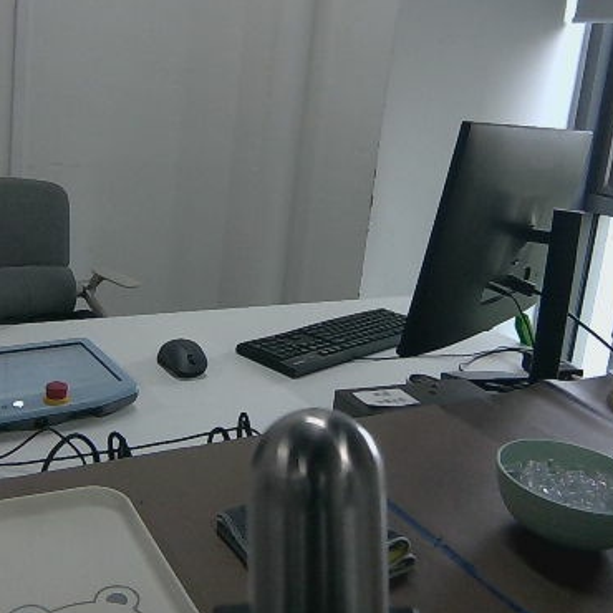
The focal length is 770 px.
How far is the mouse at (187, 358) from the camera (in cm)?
128.3
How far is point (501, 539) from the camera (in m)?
0.678
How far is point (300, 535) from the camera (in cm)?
11.5
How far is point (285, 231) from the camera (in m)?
2.843
